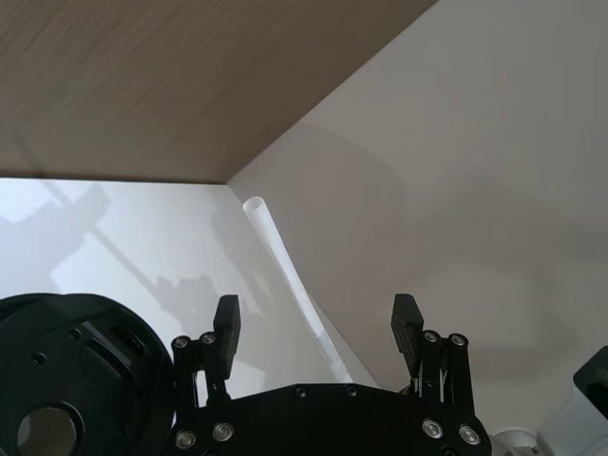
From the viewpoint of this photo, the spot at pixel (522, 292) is twenty-three inches away.
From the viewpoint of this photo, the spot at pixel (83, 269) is twelve inches away.
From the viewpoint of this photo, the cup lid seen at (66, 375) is five inches away.
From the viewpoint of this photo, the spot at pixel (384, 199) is twenty-six inches away.
